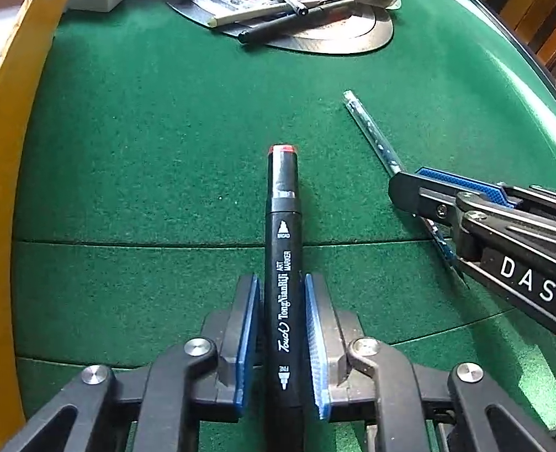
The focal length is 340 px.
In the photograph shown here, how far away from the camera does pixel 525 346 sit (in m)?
0.148

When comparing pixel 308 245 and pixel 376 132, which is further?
pixel 376 132

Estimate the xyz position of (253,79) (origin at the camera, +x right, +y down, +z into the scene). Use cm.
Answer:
(-1.5, -8.8, 19.2)

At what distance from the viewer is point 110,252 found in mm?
126

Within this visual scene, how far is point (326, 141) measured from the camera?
18.1 cm

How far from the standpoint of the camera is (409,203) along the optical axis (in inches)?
6.07

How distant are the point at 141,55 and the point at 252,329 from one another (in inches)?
7.04

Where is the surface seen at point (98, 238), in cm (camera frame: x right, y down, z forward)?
(-7.4, 0.7, 12.7)

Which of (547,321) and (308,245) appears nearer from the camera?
(547,321)

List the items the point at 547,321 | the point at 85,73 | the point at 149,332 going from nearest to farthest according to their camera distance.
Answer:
1. the point at 547,321
2. the point at 149,332
3. the point at 85,73

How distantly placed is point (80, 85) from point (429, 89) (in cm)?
25.1

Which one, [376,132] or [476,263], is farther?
[376,132]

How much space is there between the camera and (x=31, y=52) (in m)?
0.111

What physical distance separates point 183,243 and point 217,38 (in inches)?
6.01

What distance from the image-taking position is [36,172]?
0.132 m

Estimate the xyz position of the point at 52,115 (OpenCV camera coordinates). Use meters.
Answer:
(-0.122, -0.056, 0.148)

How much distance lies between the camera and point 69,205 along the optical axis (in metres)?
0.130

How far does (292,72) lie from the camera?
204mm

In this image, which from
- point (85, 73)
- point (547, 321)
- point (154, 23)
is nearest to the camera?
point (547, 321)

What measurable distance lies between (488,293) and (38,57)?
0.264 metres

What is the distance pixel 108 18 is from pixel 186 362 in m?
0.244

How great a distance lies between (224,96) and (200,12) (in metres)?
0.101

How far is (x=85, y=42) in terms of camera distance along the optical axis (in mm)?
179
